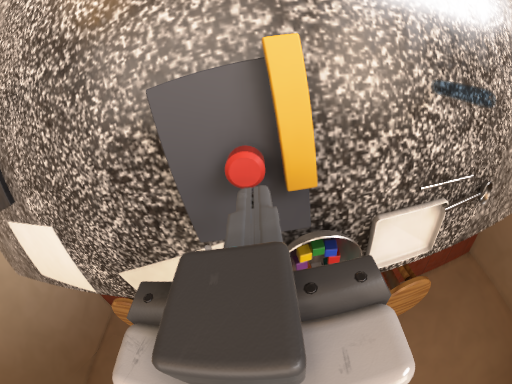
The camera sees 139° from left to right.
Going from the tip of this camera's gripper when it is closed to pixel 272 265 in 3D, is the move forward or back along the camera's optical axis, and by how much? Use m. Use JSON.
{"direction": "back", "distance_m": 0.110}

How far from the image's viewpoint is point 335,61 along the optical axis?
17.9cm

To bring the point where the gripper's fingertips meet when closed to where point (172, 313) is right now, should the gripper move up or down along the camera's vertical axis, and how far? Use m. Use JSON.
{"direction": "down", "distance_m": 0.019}

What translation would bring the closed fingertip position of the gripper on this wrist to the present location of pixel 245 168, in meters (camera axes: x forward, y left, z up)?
(0.023, 0.009, 0.028)

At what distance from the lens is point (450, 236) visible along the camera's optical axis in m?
0.313

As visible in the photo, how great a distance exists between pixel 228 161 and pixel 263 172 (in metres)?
0.032

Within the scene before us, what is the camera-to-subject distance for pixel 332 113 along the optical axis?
20.7 centimetres

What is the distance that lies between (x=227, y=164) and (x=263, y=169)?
0.032 metres

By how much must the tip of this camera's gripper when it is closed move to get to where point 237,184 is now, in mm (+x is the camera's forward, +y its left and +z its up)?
(31, 17, 15)

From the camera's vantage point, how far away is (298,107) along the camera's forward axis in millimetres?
160

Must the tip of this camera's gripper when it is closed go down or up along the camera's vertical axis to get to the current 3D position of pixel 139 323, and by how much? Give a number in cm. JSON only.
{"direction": "down", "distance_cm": 4.1}

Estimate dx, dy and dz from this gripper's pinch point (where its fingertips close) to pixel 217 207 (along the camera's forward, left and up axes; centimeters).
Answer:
(7.1, 4.3, -0.9)

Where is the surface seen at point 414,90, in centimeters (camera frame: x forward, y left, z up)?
(18.6, -19.4, 12.4)

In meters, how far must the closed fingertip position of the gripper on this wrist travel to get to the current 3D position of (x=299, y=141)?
0.065

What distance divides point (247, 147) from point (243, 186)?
36 millimetres

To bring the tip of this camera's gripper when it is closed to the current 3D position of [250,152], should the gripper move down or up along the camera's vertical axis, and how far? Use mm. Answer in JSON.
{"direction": "up", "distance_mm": 42}

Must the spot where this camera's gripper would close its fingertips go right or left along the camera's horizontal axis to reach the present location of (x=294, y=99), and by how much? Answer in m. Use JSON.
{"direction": "right", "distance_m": 0.031}

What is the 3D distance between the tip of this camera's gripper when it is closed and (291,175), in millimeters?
51

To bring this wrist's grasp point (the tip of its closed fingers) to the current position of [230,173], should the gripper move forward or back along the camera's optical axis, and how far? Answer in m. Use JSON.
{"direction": "forward", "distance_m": 0.025}

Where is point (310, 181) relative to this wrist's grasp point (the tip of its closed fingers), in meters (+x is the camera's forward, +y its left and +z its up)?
(0.035, -0.051, 0.018)
